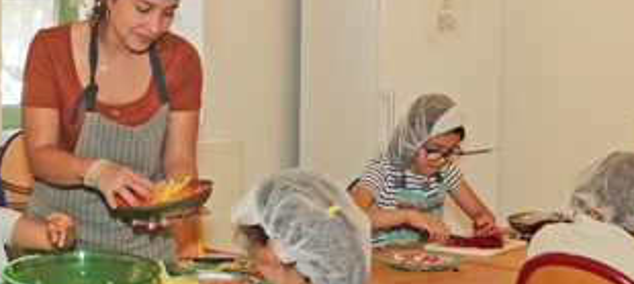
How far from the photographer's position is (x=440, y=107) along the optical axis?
3667 mm

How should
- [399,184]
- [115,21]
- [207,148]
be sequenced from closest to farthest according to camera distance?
[115,21]
[399,184]
[207,148]

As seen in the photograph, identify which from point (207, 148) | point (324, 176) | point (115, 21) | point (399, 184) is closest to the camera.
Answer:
point (324, 176)

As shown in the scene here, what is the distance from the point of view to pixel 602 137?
5267 millimetres

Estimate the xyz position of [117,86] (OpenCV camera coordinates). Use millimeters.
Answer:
(-485, -134, 2898)

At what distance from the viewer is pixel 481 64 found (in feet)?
17.4

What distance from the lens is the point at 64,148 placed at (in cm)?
291

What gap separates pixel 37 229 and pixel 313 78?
257 cm

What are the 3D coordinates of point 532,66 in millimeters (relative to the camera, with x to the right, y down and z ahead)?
(987, -347, 5483)

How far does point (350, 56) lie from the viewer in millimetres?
5119

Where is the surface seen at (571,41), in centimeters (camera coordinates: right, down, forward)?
(113, -45, 534)

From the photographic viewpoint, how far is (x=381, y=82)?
5022mm

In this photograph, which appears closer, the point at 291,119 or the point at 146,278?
the point at 146,278

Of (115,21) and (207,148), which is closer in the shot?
(115,21)

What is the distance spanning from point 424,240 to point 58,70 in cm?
133

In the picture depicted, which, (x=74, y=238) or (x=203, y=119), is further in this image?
(x=203, y=119)

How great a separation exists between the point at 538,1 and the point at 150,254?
3.05m

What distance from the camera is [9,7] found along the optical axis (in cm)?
475

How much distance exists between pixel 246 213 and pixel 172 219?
53 centimetres

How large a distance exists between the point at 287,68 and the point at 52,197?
105 inches

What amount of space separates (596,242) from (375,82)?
233cm

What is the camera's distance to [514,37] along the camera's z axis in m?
5.54

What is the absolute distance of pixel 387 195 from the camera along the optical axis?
12.5ft
